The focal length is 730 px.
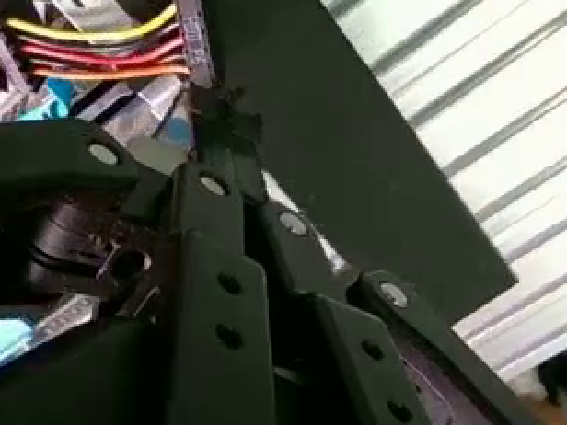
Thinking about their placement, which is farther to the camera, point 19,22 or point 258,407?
point 19,22

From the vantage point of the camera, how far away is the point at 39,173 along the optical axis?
0.098 meters

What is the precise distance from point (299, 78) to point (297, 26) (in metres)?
0.013

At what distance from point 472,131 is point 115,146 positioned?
32.3cm

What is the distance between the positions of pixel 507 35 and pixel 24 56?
0.284 metres

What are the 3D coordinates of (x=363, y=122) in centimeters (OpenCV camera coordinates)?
(2.0, -2.3, 19.3)

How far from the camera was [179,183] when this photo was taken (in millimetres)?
118

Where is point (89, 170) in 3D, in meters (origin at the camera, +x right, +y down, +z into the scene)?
(-0.029, -0.006, 0.106)

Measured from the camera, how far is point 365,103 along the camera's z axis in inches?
7.51

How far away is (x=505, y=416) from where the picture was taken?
0.109 m

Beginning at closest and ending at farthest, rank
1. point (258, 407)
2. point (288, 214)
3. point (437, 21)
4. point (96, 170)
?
point (258, 407)
point (96, 170)
point (288, 214)
point (437, 21)

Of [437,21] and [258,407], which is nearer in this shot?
[258,407]

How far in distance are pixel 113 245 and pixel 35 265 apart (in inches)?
0.49

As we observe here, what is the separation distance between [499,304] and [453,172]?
10.7 cm

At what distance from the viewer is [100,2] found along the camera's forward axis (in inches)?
6.50

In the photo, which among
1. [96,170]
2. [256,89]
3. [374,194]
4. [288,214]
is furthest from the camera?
[374,194]

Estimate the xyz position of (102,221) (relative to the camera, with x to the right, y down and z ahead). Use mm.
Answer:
(-28, 1, 110)

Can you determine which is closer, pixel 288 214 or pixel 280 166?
pixel 288 214

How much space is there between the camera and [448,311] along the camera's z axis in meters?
0.234

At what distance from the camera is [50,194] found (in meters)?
0.101

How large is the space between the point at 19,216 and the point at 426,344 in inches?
2.59

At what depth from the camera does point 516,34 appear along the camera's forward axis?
1.263 ft

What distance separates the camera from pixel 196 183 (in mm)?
119
